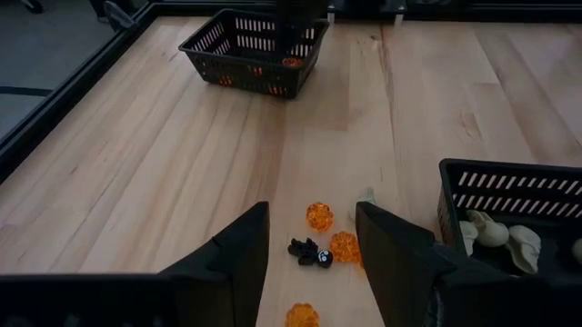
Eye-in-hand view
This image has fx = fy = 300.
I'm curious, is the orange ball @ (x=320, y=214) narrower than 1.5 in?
yes
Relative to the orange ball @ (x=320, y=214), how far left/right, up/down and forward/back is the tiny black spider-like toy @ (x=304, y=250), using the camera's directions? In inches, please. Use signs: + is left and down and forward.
0.6, 0.9, -0.8
